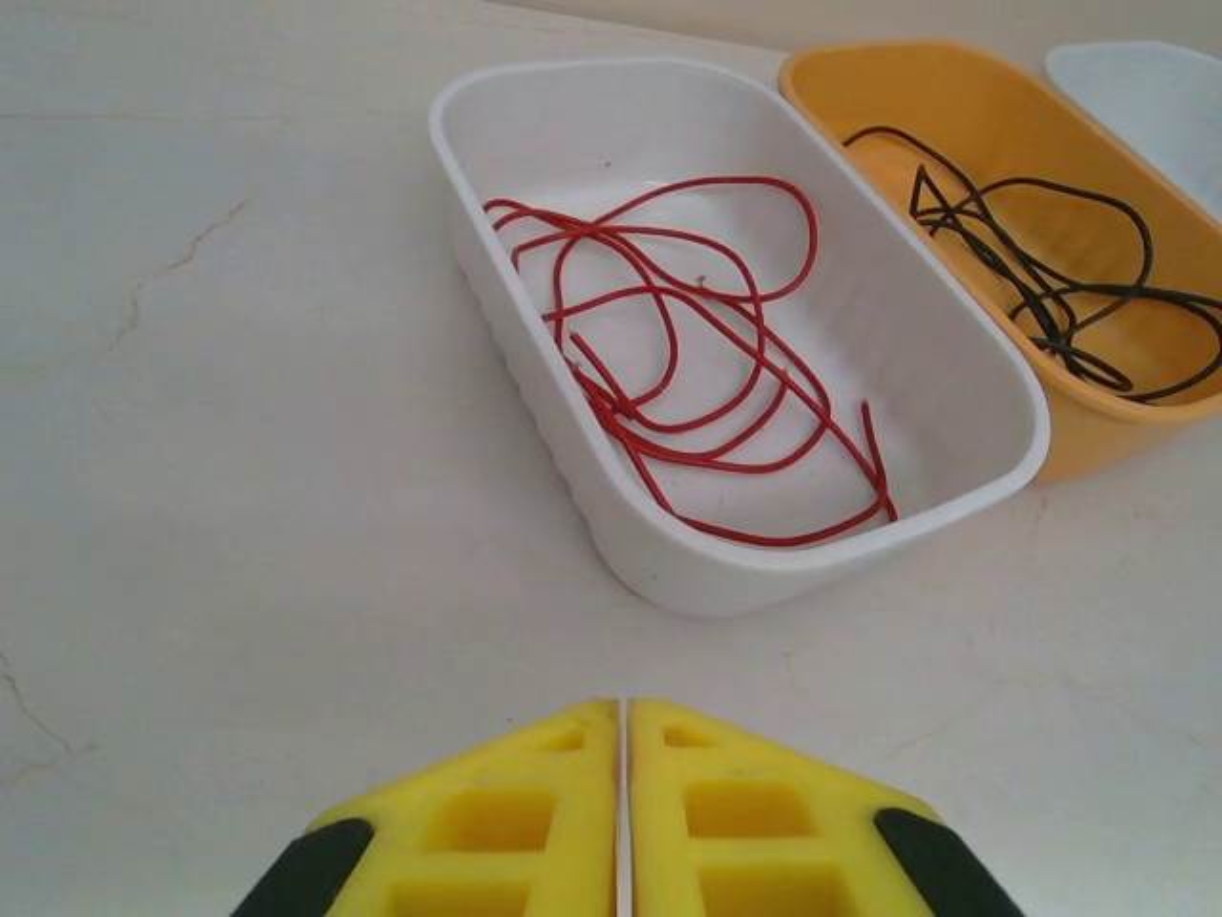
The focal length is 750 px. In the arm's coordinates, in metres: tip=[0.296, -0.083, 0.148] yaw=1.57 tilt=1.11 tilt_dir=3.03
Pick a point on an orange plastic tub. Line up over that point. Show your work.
Orange plastic tub: pixel (969, 104)
Going straight down, the gripper lands at: (523, 889)
Offset right in the picture ≈ 0.217 m
Offset up in the picture ≈ 0.378 m
Picture right, in the arm's axes = (cos(yaw), sin(yaw)) = (cos(1.57), sin(1.57)) = (0.001, 1.000)
Picture up, in the arm's axes = (-sin(yaw), cos(yaw)) = (-1.000, 0.001)
Move = offset right * picture right + offset up * picture up = 0.217 * (0.001, 1.000) + 0.378 * (-1.000, 0.001) = (-0.378, 0.217) m
New position = tip + move = (0.296, -0.083) + (-0.378, 0.217) = (-0.082, 0.134) m
Distance to move = sqrt((-0.378)^2 + 0.217^2) = 0.436 m
Lined up before moving (within 0.02 m)? 0.436 >= 0.02, so no
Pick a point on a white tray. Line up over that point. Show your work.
White tray: pixel (575, 138)
Going straight down, the gripper lands at: (523, 889)
Offset right in the picture ≈ 0.000 m
Offset up in the picture ≈ 0.298 m
Picture right, in the arm's axes = (cos(yaw), sin(yaw)) = (cos(1.57), sin(1.57)) = (0.001, 1.000)
Picture up, in the arm's axes = (-sin(yaw), cos(yaw)) = (-1.000, 0.001)
Move = offset right * picture right + offset up * picture up = 0.000 * (0.001, 1.000) + 0.298 * (-1.000, 0.001) = (-0.298, 0.000) m
New position = tip + move = (0.296, -0.083) + (-0.298, 0.000) = (-0.002, -0.083) m
Distance to move = sqrt((-0.298)^2 + 0.000^2) = 0.298 m
Lined up before moving (within 0.02 m)? 0.298 >= 0.02, so no
